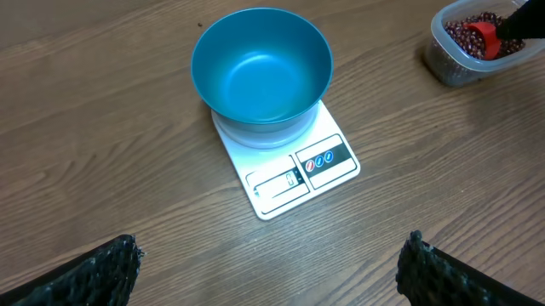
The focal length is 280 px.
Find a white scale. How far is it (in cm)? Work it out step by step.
Position in the image: (294, 161)
Edge pixels: (235, 168), (333, 119)
Apparent size = sqrt((333 - 235)**2 + (168 - 119)**2) = 110 px
Real size ~ 15.2 cm
Depth = focal length * real size / apparent size = 280 * 15.2 / 110 = 38.7 cm
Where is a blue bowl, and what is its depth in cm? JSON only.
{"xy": [261, 60], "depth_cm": 39.7}
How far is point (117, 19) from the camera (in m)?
0.486
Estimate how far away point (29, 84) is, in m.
0.434
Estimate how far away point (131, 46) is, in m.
0.463
